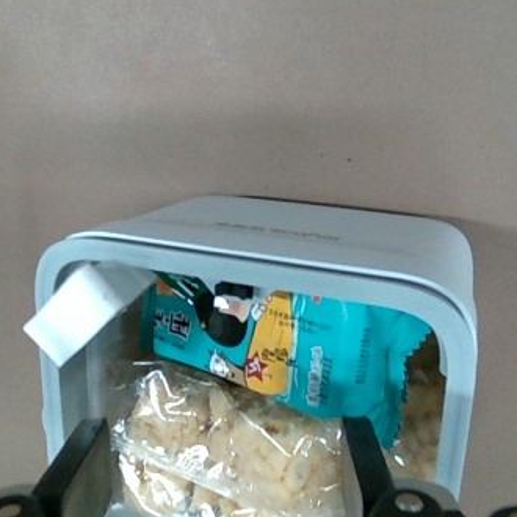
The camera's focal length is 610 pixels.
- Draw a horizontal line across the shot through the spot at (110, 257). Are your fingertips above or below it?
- Below.
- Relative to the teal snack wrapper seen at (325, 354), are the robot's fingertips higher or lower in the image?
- Lower.
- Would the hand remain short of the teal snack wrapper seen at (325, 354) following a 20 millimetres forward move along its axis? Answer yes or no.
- Yes.
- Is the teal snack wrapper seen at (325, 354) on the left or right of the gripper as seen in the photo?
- Right!
